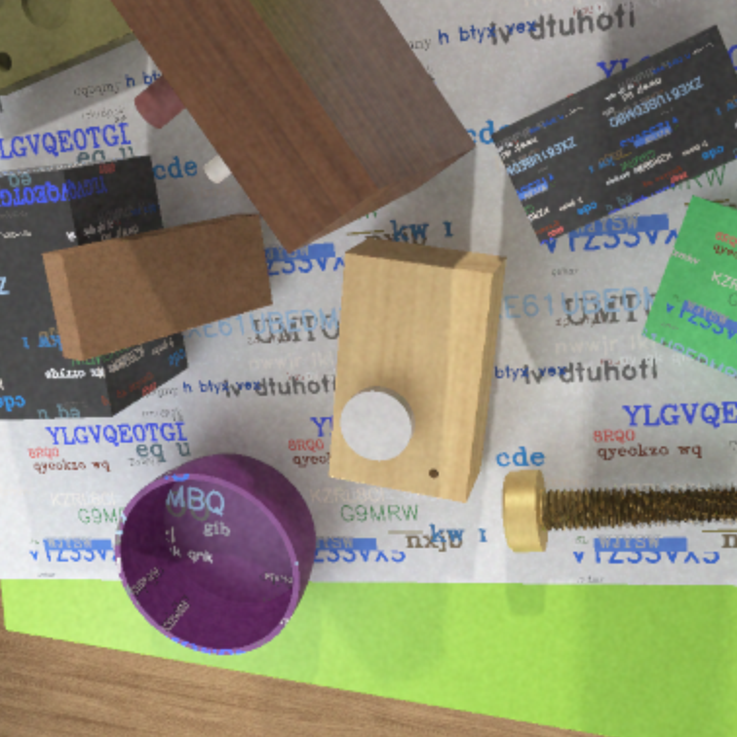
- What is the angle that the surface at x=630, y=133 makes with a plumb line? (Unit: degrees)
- roughly 90°
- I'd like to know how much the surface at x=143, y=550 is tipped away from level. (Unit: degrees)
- roughly 83°
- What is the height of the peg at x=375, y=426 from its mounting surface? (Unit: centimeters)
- roughly 0.7 cm
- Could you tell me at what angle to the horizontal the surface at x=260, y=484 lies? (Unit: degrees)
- roughly 86°
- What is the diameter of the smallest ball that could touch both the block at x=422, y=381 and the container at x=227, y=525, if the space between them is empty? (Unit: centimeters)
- roughly 3.5 cm
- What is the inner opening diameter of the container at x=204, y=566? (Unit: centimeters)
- roughly 9.3 cm
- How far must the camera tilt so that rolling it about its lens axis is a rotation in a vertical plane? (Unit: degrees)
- roughly 66°
